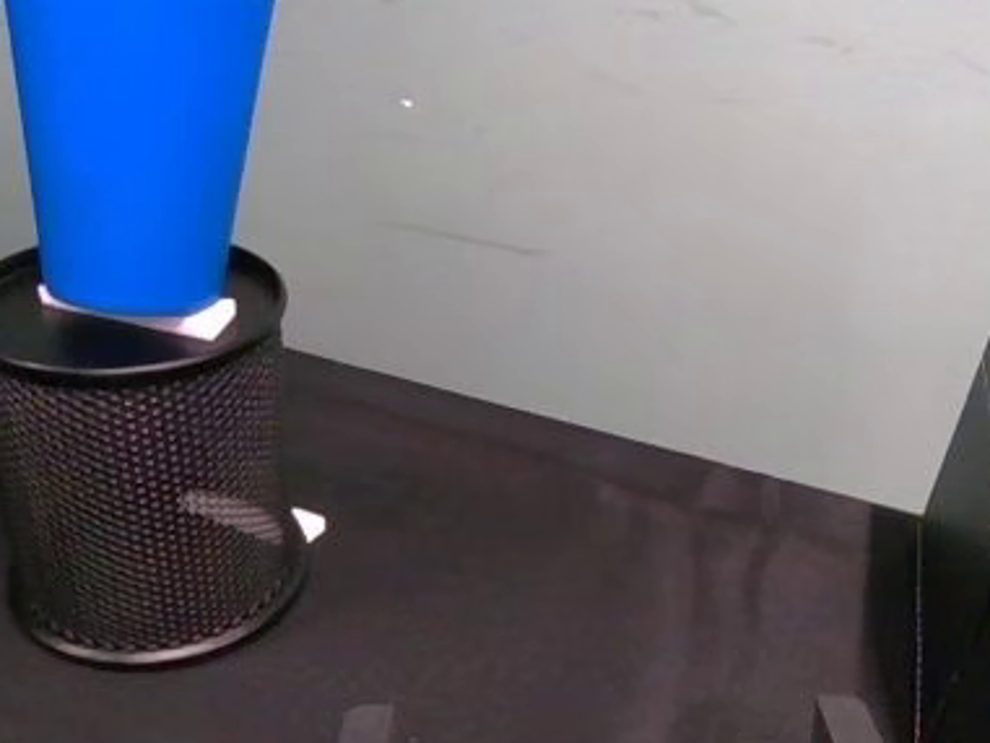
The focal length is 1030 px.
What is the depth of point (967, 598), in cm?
27.7
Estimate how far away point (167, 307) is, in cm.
25.3
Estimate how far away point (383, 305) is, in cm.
78.4
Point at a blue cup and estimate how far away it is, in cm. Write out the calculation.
Position in the image: (141, 61)
Opposite edges: (22, 121), (245, 158)
Apparent size = √((245 - 22)² + (158 - 121)²) = 226 px
True size ≈ 5.0 cm
Depth = focal length × true size / apparent size = 1030 × 5.0 / 226 = 22.8 cm
